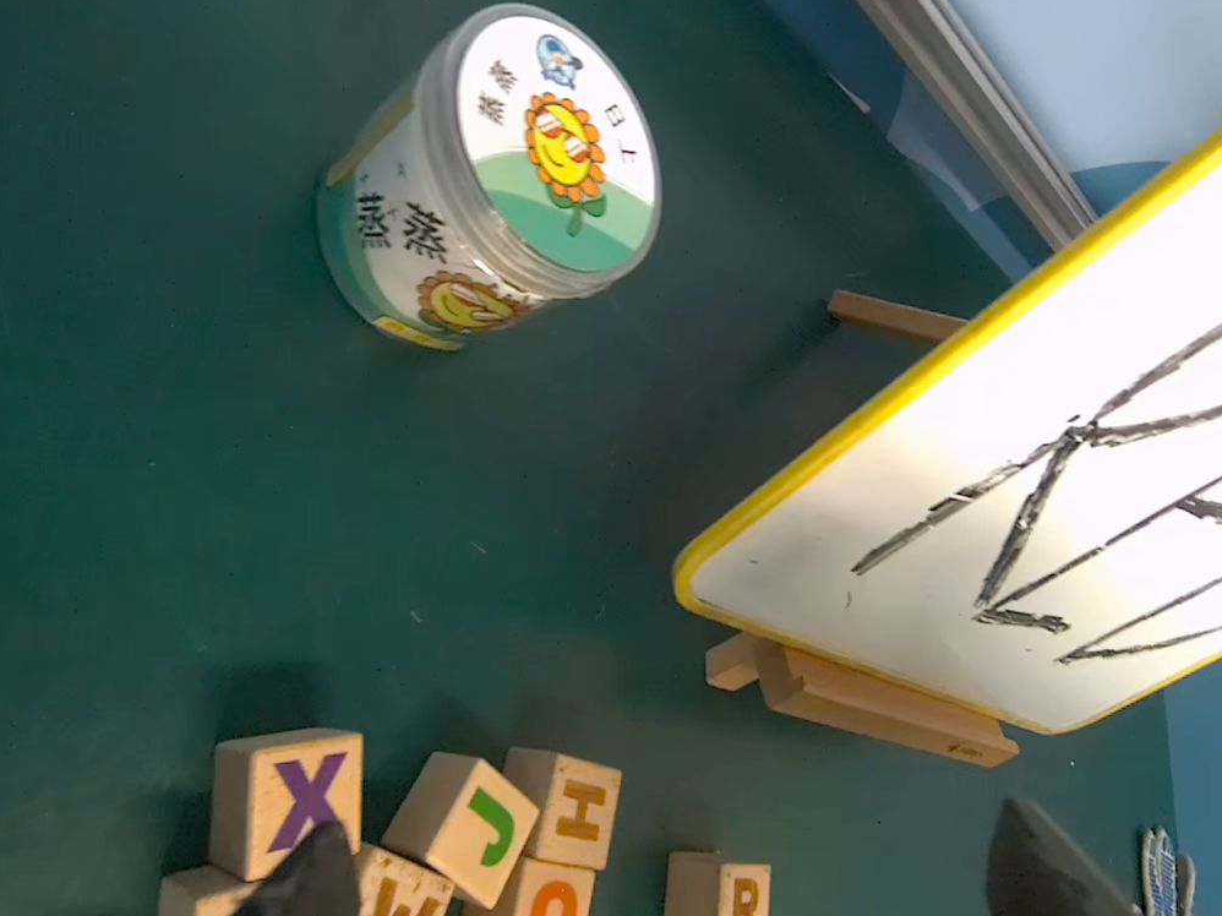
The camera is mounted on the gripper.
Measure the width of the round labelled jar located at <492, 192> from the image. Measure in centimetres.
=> I'd estimate 11.2 cm.
